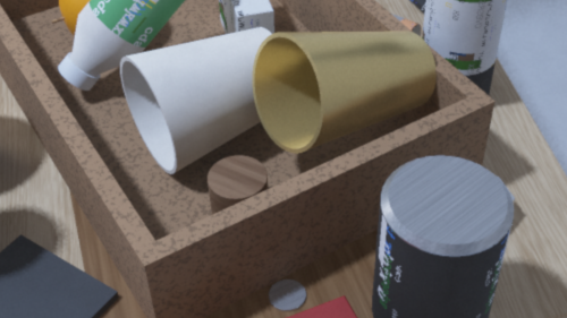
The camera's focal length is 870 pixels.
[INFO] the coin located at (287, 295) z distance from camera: 0.565m.
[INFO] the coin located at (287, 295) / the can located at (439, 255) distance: 0.141m.
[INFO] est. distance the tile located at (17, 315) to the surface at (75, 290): 0.037m.
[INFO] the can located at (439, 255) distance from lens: 0.456m.
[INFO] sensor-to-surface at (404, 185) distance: 0.485m.
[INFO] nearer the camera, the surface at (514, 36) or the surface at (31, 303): The surface at (31, 303).
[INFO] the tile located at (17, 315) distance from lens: 0.555m.
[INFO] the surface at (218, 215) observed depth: 0.519m.
